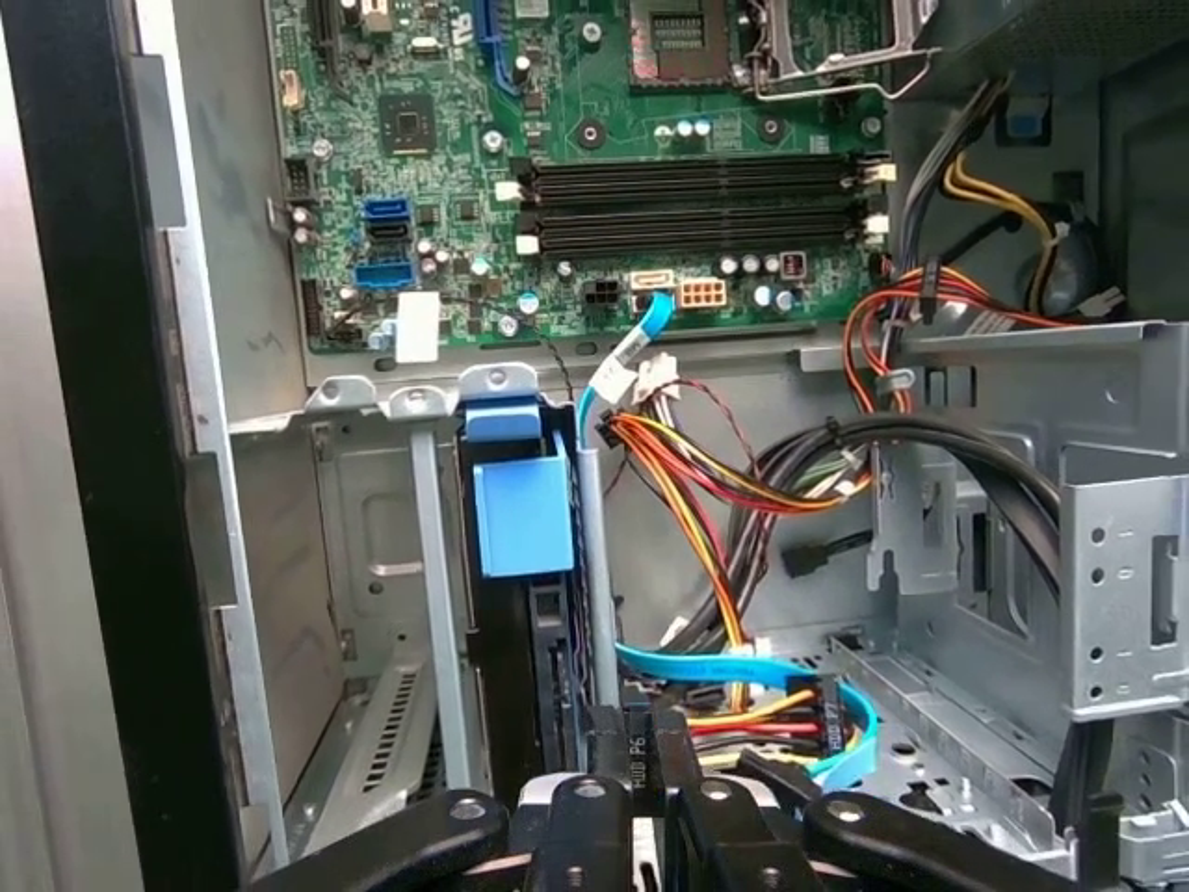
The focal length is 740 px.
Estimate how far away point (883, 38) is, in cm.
29.1
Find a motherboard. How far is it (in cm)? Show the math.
Pixel: (539, 166)
Endpoints: (285, 176), (881, 176)
Size in pixels = 881 - 285 = 596 px
Actual size ≈ 23.2 cm
Distance = focal length · actual size / size in pixels = 740 · 23.2 / 596 = 28.8 cm
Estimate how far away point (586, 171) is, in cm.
28.9
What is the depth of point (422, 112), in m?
0.284
